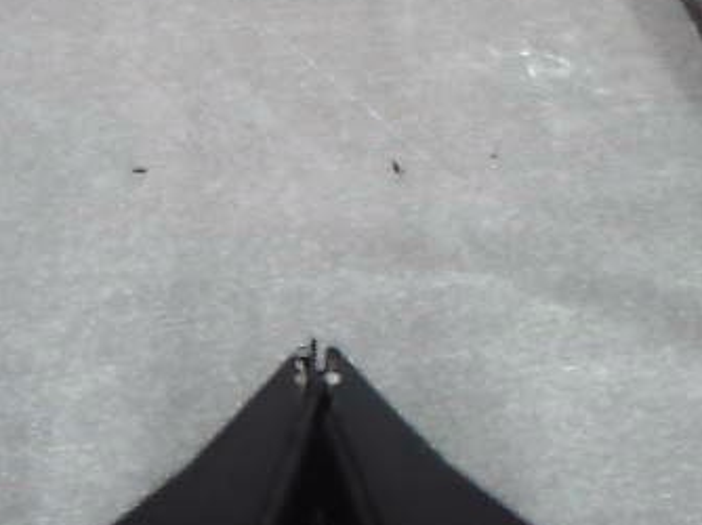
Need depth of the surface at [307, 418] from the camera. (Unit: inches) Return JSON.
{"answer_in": 4.4}

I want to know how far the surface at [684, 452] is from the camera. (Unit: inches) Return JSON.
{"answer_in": 8.1}

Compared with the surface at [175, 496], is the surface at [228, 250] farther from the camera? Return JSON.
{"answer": true}

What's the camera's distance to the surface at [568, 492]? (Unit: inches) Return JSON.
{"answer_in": 7.9}

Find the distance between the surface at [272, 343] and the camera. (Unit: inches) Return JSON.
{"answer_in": 8.9}

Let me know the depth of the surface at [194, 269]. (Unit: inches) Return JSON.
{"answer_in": 9.5}

